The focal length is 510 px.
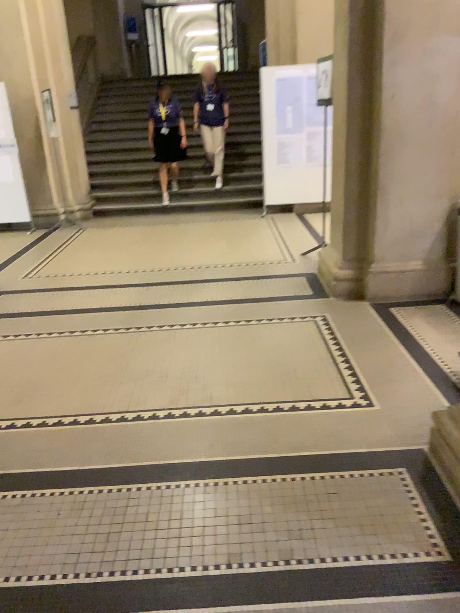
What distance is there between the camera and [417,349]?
3.16 meters

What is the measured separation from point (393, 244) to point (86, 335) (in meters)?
2.36

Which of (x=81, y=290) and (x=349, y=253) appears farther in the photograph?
(x=81, y=290)

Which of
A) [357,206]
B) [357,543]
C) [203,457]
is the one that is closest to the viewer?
[357,543]

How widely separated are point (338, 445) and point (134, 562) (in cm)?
102

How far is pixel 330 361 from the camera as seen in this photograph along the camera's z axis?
307cm

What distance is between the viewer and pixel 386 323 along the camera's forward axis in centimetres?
357

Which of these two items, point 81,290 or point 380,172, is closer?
point 380,172

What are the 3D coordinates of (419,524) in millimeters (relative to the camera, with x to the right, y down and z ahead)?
(683, 806, 1833)

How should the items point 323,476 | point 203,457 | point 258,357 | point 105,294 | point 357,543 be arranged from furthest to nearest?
point 105,294
point 258,357
point 203,457
point 323,476
point 357,543

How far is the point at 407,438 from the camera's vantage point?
2332 millimetres

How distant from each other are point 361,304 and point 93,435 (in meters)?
2.31

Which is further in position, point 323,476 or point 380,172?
point 380,172

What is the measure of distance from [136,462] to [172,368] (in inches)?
34.9

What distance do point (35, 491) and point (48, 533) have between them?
28 cm

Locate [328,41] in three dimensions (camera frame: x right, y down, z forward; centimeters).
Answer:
(81, -212, 418)

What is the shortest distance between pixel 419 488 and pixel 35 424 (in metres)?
1.83

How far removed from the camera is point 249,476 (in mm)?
2145

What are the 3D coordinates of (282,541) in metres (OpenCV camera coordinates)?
(0.19, 0.86, 1.81)

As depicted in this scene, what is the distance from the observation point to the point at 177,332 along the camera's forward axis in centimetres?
363

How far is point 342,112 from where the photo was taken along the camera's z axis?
3.78 m

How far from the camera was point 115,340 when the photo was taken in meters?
3.56

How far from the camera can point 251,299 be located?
13.7 feet
